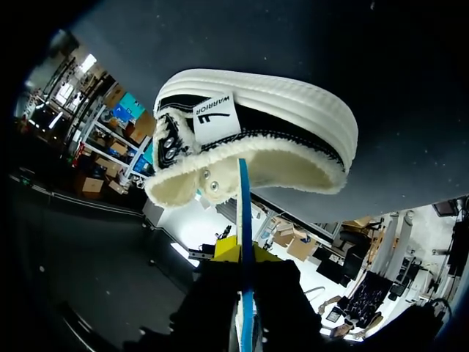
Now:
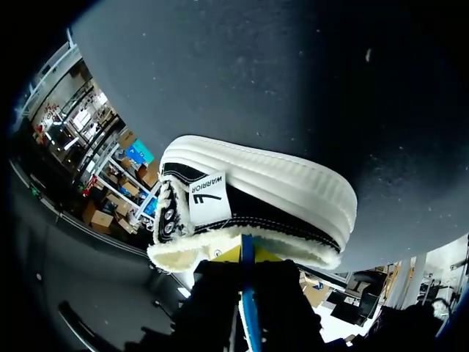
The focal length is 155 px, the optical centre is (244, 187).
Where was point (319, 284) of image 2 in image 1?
[306, 238]
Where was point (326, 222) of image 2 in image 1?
[332, 137]
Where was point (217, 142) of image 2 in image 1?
[219, 71]
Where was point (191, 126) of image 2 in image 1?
[190, 62]
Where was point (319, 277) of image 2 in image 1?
[306, 230]
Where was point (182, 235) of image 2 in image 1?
[188, 154]
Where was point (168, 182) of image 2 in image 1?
[166, 115]
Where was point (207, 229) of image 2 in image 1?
[216, 145]
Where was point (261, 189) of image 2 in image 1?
[270, 105]
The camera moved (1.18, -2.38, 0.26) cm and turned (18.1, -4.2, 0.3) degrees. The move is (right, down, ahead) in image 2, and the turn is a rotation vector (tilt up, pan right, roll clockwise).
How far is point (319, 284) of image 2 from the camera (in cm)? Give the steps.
Match in image 1: (306, 238)
Lens distortion: too large to triangulate
Estimated depth ≈ 115.0 cm
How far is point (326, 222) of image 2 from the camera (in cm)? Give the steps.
Match in image 1: (332, 137)
Lens distortion: too large to triangulate
Estimated depth ≈ 7.4 cm
